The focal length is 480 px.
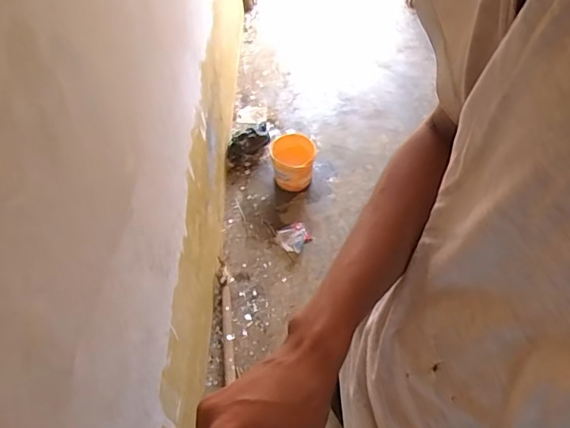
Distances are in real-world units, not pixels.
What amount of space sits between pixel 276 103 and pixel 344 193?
1.601 ft

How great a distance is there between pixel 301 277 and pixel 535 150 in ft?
4.345

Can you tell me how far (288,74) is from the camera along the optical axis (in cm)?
199.8

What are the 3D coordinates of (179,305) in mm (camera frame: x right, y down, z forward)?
(-242, 211, 1100)

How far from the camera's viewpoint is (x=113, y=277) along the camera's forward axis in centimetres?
71.1

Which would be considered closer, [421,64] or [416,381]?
[416,381]

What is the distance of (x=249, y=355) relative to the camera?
144.5 centimetres

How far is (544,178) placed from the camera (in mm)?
236

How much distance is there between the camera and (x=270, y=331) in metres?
1.473

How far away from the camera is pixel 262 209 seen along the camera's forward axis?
1.681 meters

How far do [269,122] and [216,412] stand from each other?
162.6cm

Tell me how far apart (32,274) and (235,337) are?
1.011 meters

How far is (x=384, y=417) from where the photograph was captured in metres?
0.405

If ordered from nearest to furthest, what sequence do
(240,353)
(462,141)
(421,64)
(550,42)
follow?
(550,42), (462,141), (240,353), (421,64)

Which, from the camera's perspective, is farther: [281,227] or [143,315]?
[281,227]

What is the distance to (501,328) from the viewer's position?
302 mm

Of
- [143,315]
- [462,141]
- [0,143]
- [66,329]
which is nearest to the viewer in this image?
[462,141]

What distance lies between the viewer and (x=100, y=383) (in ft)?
2.221

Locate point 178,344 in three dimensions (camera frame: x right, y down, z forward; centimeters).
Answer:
(-25.0, 30.7, 112.3)

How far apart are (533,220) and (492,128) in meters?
0.059

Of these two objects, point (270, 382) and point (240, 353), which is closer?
point (270, 382)

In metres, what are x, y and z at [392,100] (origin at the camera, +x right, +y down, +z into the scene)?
(0.441, -0.463, 1.960)

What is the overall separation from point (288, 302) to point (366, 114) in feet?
2.834
